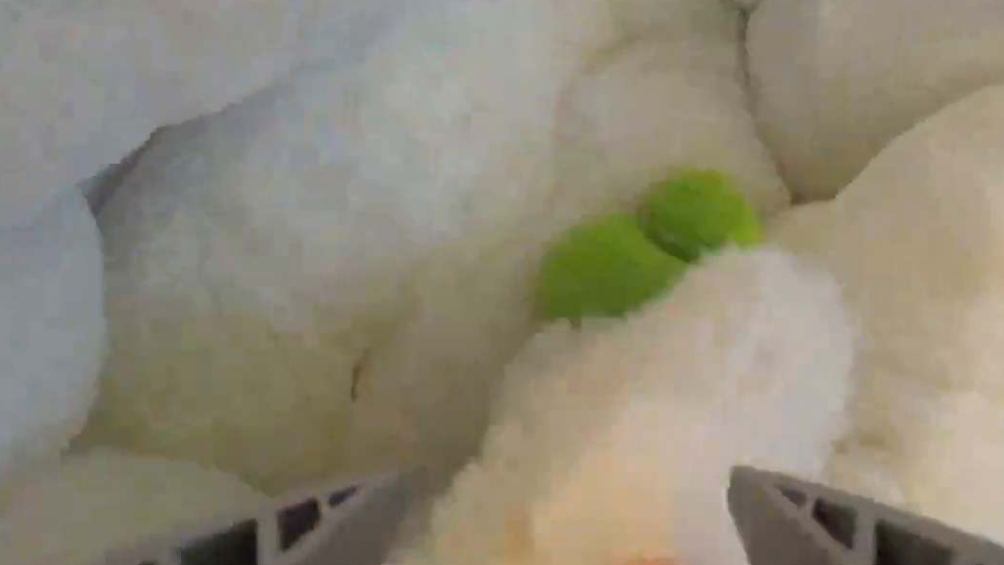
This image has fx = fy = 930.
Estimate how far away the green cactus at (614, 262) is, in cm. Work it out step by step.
True size ≈ 7.2 cm
Edge pixels: (535, 304), (742, 196)
Apparent size = √((742 − 535)² + (304 − 196)²) = 233 px
Distance = focal length × true size / apparent size = 930 × 7.2 / 233 = 28.7 cm
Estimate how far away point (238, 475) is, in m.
0.28
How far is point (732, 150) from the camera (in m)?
0.33
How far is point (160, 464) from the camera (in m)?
0.24
